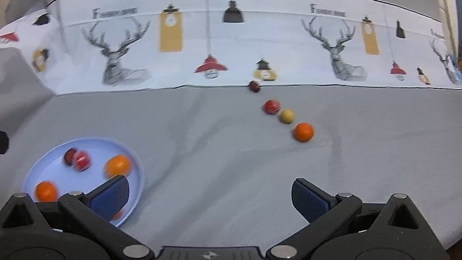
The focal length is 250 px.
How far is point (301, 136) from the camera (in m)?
0.44
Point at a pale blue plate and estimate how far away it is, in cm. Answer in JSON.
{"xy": [50, 167], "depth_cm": 36.2}
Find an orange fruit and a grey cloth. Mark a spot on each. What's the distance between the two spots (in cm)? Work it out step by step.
Orange fruit: pixel (303, 132), depth ≈ 44.2 cm
Grey cloth: pixel (223, 164), depth ≈ 40.1 cm
Difference in the image plane ≈ 15.9 cm
Depth difference = 44.2 − 40.1 = 4.1 cm
Total distance = √(difference in the image plane² + depth difference²) = √(15.9² + 4.1²) = 16.4 cm
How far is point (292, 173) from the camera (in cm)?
38.4
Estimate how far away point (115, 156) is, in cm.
36.9
